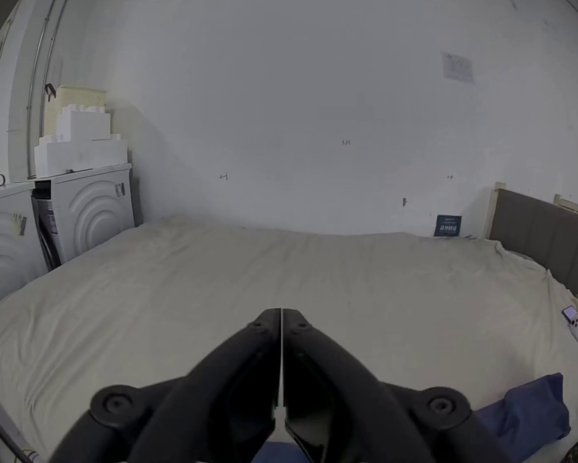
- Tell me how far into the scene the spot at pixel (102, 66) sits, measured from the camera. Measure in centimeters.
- I'd say 103.4 cm.
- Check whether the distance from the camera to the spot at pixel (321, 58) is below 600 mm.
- No
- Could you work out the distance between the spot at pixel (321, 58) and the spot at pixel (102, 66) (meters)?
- Estimated: 1.625 m.
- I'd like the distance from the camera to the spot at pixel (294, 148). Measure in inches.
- 43.9 in, roughly.
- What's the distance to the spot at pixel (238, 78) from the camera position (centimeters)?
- Roughly 101.9 cm.
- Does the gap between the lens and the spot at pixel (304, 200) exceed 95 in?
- No
